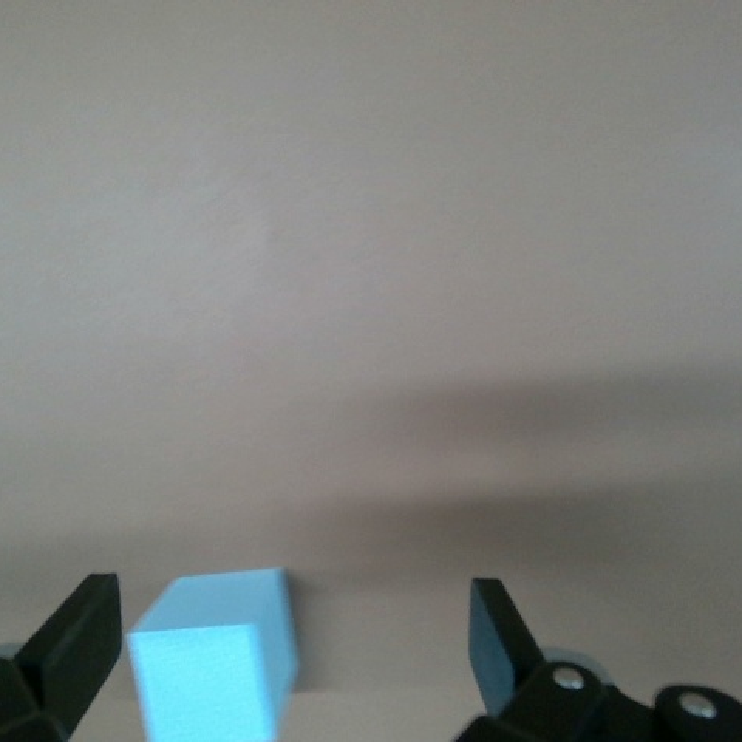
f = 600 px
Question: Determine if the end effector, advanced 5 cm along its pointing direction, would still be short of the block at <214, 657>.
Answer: Yep.

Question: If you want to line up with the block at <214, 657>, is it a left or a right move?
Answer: Left.

